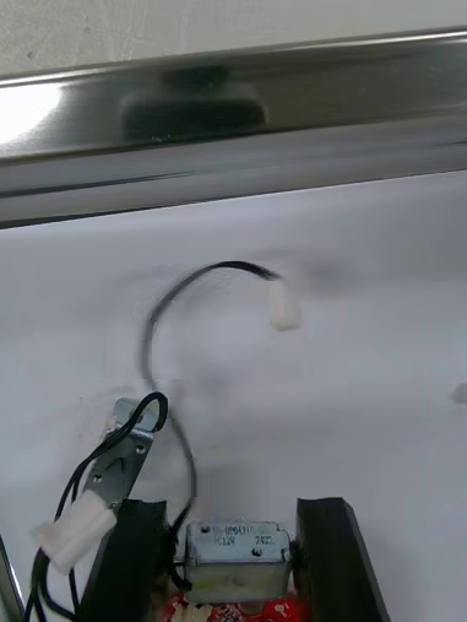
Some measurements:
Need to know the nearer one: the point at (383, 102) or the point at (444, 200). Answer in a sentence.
The point at (383, 102) and the point at (444, 200) differ in depth, and the closer of them is the point at (383, 102).
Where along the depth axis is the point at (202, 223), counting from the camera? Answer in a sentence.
The estimated depth of the point at (202, 223) from the camera is 10.1 cm.
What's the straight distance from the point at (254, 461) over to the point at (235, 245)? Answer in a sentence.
The distance from the point at (254, 461) to the point at (235, 245) is 5.4 cm.
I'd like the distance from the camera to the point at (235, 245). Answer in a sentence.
In this image, the depth of the point at (235, 245) is roughly 10.3 cm.
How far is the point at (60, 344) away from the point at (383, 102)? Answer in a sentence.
Measured point to point, the point at (60, 344) and the point at (383, 102) are 8.1 cm apart.
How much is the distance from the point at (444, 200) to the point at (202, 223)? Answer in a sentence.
A straight line from the point at (444, 200) to the point at (202, 223) would be 5.3 cm long.
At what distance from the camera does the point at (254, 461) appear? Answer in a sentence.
In camera coordinates, the point at (254, 461) has a depth of 12.1 cm.
